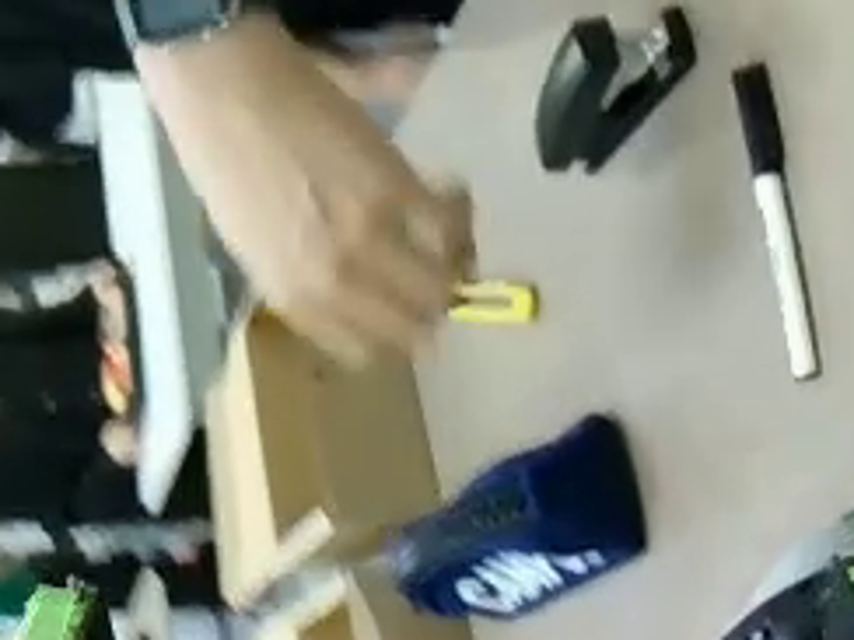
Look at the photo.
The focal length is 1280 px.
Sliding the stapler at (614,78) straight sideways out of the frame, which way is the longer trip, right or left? left
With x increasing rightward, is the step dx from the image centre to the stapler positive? yes
